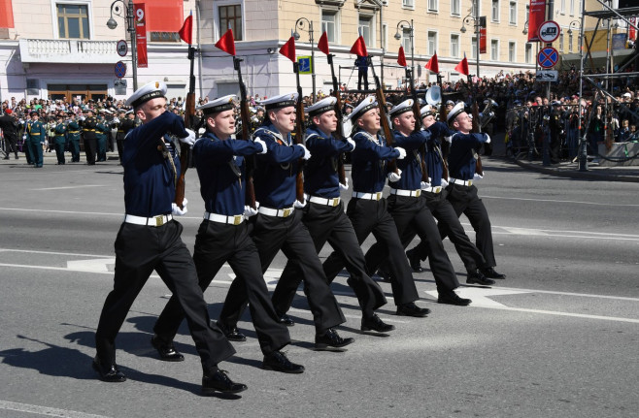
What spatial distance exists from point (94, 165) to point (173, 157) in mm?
23333

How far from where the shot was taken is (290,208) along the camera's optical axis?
6605 millimetres

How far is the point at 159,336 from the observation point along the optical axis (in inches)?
251

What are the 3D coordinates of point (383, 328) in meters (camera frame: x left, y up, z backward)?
(-0.53, -1.00, -7.06)

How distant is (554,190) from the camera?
18.0m

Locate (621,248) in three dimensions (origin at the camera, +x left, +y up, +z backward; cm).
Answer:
(-384, -51, -1079)

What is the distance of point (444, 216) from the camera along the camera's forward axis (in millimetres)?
8734

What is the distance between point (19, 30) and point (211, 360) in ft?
128

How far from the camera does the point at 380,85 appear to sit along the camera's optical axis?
799cm

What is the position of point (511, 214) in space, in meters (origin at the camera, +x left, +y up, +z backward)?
(-3.25, -0.10, -14.36)

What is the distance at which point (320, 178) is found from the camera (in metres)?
7.02

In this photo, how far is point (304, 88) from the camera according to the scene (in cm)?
4316

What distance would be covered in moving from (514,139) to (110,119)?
48.9ft

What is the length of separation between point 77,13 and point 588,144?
93.8 feet

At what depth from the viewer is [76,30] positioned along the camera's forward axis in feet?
140

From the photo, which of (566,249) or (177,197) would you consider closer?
(177,197)

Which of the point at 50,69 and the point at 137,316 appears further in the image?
the point at 50,69

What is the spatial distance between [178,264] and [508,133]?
76.3ft

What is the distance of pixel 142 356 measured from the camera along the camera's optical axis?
256 inches

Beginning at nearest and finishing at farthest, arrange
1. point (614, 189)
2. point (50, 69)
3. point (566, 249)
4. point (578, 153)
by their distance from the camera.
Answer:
point (566, 249), point (614, 189), point (578, 153), point (50, 69)

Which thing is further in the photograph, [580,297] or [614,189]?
[614,189]

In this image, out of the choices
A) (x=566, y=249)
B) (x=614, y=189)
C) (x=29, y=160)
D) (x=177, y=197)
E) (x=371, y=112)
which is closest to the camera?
(x=177, y=197)

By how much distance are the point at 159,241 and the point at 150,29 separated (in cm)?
3903
